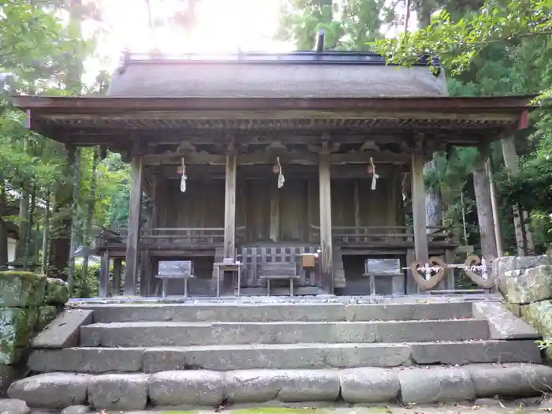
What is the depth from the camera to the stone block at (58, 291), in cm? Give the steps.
Edge pixels: (57, 278), (57, 305)
True size parallel to the image plane ≈ 32.7 cm
Apparent size = 305 - 278 = 27 px
Focal length ≈ 410 px
Depth = focal length · true size / apparent size = 410 · 32.7 / 27 = 496.6 cm
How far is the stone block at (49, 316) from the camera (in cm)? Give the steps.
Edge pixels: (36, 329), (60, 306)
True size parallel to the image plane ≈ 37.2 cm
Apparent size = √((60 - 36)² + (329 - 306)²) = 33 px
Depth = focal length · true size / apparent size = 410 · 37.2 / 33 = 462.2 cm
